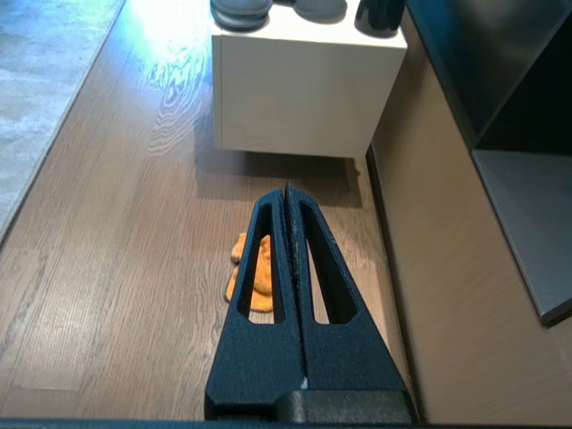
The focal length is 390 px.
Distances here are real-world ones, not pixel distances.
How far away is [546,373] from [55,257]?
909 mm

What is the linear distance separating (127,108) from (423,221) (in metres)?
0.919

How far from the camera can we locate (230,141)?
3.074ft

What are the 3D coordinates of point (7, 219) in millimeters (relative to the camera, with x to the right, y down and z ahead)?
(-670, 13, 862)

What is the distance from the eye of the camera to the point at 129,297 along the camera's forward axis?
0.802 m

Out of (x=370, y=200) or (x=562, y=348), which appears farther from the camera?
(x=370, y=200)

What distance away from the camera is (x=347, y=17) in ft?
2.688

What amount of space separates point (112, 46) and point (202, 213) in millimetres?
839

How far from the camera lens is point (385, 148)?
1.003m

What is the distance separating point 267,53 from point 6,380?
31.54 inches

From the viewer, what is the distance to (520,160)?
25.31 inches

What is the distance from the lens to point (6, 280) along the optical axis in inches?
30.87

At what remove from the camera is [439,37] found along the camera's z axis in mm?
774

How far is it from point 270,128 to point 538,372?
2.214 ft

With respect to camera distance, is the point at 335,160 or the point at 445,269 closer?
the point at 445,269

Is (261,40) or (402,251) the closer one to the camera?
(261,40)

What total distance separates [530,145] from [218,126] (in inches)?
24.12

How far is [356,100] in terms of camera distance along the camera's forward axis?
0.859 metres

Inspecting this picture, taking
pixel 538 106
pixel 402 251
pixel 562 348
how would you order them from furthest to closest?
1. pixel 402 251
2. pixel 538 106
3. pixel 562 348

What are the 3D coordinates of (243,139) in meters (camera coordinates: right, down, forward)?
(-0.108, -0.183, 0.931)

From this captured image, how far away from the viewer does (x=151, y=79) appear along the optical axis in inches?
49.77

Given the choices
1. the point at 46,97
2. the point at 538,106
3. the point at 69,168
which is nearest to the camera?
the point at 538,106

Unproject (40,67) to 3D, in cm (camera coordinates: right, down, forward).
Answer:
(-83.3, -50.0, 122.5)
